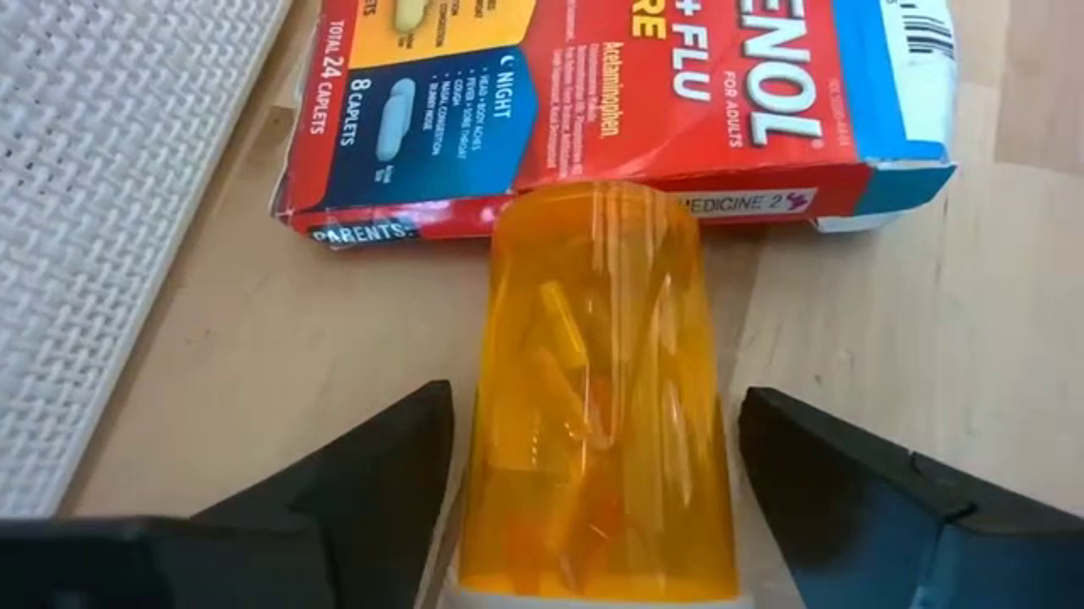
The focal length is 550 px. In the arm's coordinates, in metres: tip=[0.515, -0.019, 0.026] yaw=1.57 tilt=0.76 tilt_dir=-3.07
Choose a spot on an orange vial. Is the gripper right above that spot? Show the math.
Orange vial: at (597, 366)
Where the gripper would land: (597, 405)
Gap right in the picture ≈ 0.000 m
Gap up in the picture ≈ -0.001 m
Picture right, in the arm's axes = (cos(yaw), sin(yaw)) = (cos(1.57), sin(1.57)) = (0.001, 1.000)
Picture up, in the arm's axes = (-sin(yaw), cos(yaw)) = (-1.000, 0.001)
Move = gap right · picture right + gap up · picture up = 0.000 · (0.001, 1.000) + (-0.001) · (-1.000, 0.001) = (0.001, 0.000) m
New position = tip + move = (0.515, -0.019) + (0.001, 0.000) = (0.516, -0.019) m
Distance to move = √(0.001² + 0.000²) = 0.001 m
Lined up (within 0.02 m)? 0.001 < 0.02, so yes
